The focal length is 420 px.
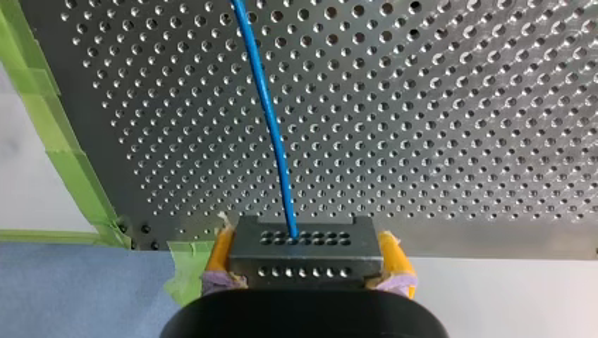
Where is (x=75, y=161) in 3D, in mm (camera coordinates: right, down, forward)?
(-233, -20, 442)

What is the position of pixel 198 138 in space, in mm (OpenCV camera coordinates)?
(-98, -40, 405)

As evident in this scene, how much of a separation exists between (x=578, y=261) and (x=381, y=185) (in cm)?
24.0

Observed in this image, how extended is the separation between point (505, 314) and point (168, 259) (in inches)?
19.09

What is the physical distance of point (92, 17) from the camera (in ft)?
1.10

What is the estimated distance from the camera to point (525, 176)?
0.39 m

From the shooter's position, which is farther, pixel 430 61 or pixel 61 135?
pixel 61 135

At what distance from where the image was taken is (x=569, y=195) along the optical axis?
1.307 ft

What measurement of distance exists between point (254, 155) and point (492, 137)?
0.21m

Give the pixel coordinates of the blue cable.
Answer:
(272, 120)

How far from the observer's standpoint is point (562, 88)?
12.99 inches

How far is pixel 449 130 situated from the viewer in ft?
1.20

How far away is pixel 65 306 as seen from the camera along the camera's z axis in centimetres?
67.4

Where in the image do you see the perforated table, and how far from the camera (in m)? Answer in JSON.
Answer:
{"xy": [457, 106], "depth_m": 0.352}

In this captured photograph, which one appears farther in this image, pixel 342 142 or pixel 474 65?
pixel 342 142

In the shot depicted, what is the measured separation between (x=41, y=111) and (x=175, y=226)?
0.18 meters

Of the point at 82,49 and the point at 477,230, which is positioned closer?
the point at 82,49

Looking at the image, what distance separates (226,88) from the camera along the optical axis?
1.193 ft

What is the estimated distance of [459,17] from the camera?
0.31 meters

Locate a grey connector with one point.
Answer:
(303, 244)
